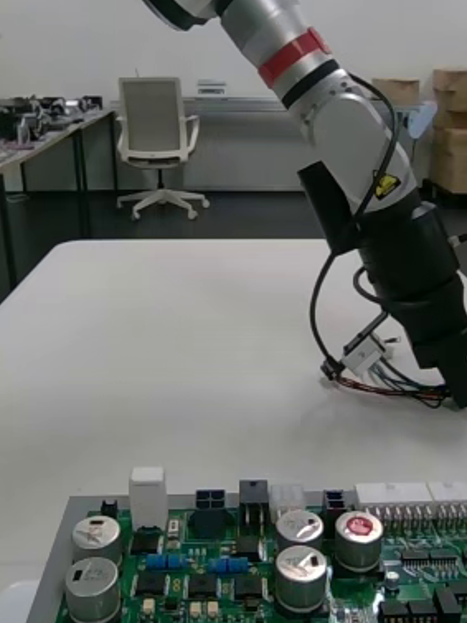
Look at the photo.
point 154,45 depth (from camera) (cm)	456.8
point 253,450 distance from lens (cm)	57.6
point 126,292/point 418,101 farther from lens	point 418,101
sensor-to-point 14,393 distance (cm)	68.1
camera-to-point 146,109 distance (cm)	434.2
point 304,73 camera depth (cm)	58.0
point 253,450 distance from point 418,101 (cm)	463.0
